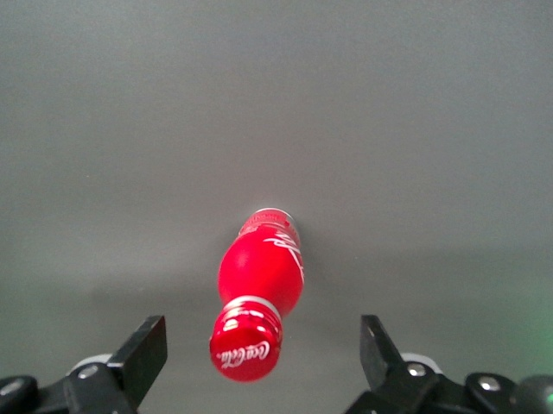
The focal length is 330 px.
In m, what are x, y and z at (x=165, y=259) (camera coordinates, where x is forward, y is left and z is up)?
(0.313, 0.108, -0.049)

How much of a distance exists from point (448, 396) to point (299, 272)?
113 mm

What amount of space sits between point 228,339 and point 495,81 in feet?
0.981

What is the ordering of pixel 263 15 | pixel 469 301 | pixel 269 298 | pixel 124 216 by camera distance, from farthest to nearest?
pixel 469 301 > pixel 124 216 > pixel 263 15 > pixel 269 298

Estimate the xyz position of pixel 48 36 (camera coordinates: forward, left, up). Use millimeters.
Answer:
(271, 190, 141)

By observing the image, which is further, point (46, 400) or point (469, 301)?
point (469, 301)

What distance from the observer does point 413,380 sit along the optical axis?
90mm

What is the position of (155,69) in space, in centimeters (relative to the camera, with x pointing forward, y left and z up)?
(27.7, 10.5, 11.6)

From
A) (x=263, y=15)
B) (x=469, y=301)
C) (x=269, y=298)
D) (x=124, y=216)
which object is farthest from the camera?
(x=469, y=301)

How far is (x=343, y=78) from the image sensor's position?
0.280 metres

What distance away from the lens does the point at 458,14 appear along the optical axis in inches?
10.64

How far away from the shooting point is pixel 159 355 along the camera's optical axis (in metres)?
0.134

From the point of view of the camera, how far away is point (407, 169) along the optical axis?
0.976ft

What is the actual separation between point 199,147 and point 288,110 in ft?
0.274

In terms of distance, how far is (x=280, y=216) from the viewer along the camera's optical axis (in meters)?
0.278

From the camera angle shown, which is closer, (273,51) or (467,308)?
(273,51)

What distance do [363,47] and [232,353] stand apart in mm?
253

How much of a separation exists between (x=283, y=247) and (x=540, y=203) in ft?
0.862

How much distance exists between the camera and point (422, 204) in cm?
30.5

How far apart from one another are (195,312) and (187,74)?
8.66 inches

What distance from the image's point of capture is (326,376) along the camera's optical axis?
34.1cm

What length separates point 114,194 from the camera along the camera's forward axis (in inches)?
11.78

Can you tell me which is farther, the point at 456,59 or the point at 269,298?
the point at 456,59
